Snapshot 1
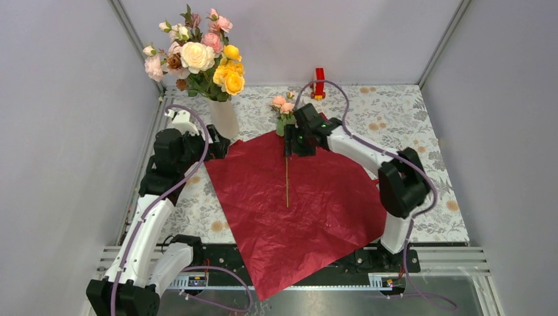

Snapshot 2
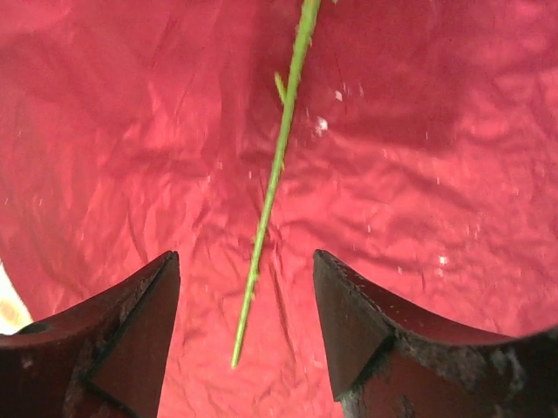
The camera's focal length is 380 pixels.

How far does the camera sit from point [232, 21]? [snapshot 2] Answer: 20.5 centimetres.
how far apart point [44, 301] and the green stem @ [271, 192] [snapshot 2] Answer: 25.6 centimetres.
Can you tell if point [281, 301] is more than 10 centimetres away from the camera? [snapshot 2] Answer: Yep.
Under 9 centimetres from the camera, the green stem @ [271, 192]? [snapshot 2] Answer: Nope.
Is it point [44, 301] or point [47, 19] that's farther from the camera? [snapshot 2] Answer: Point [44, 301].
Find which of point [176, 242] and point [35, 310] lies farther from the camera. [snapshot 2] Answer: Point [35, 310].
